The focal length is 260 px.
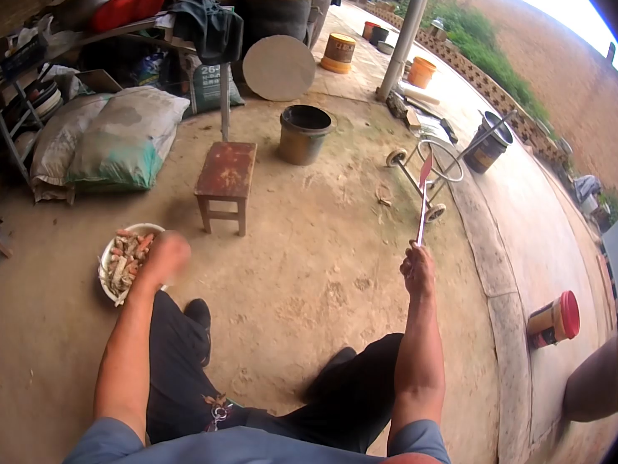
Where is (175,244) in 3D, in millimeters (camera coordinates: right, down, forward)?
(-275, 25, 480)

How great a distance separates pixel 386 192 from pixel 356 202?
0.740 feet

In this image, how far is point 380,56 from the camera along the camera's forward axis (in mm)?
2784

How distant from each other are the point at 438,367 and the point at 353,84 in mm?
2291

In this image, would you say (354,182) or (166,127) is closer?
(166,127)

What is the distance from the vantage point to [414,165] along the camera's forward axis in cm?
165.3

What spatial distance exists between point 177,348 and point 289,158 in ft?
3.722

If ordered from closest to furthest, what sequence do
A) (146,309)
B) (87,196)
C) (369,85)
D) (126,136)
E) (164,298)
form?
1. (146,309)
2. (164,298)
3. (126,136)
4. (87,196)
5. (369,85)

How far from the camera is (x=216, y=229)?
1071 millimetres

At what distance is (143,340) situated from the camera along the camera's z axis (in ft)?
1.130

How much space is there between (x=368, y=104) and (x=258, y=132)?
1026mm

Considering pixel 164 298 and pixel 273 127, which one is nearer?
pixel 164 298

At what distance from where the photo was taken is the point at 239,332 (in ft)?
2.878

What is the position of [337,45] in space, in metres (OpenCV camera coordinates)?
(0.315, -1.676, 1.880)

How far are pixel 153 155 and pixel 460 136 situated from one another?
245.1cm

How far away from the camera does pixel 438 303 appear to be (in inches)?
45.34

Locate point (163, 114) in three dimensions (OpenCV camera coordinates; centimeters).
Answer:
(-73.0, -61.9, 107.3)

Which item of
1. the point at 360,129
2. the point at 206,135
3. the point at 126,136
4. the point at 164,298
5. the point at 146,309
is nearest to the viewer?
the point at 146,309

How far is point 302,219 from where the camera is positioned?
120.5 cm

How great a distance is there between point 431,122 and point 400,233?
1.300 metres

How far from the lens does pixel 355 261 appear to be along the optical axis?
1.153 meters

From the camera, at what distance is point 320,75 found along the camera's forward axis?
2.032m
